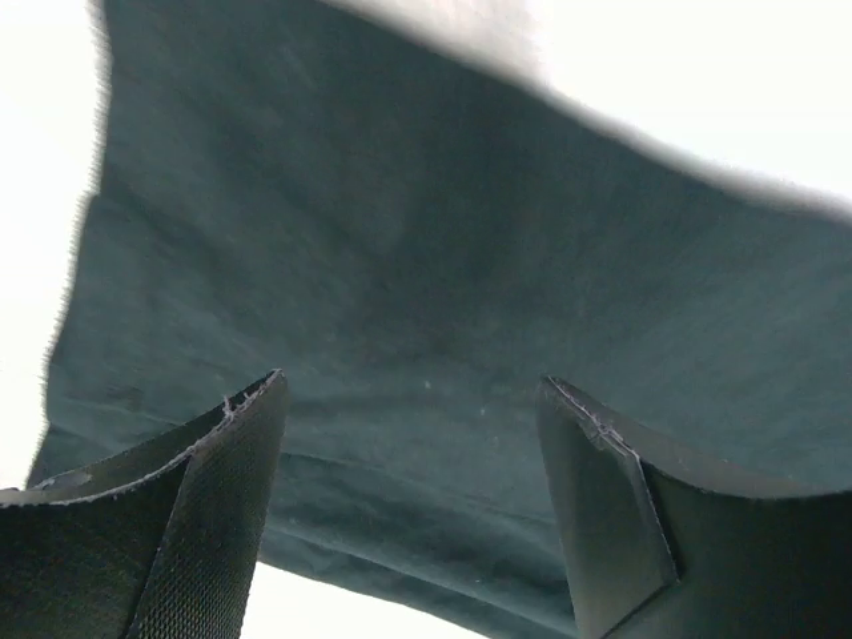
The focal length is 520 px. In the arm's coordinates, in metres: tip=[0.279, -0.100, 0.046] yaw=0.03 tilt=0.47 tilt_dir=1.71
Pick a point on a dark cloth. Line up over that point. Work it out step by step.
Dark cloth: pixel (439, 266)
Going straight down, the gripper lands at: (421, 338)
Error right in the picture ≈ 0.006 m
Error up in the picture ≈ 0.026 m
Picture right, in the arm's axes = (cos(yaw), sin(yaw)) = (cos(0.03), sin(0.03)) = (1.000, 0.030)
Picture up, in the arm's axes = (-sin(yaw), cos(yaw)) = (-0.030, 1.000)
Move = error right × picture right + error up × picture up = 0.006 × (1.000, 0.030) + 0.026 × (-0.030, 1.000) = (0.005, 0.026) m
New position = tip + move = (0.279, -0.100) + (0.005, 0.026) = (0.284, -0.074) m
Distance to move = √(0.005² + 0.026²) = 0.026 m
Lined up before moving (within 0.02 m)? 0.026 ≥ 0.02, so no
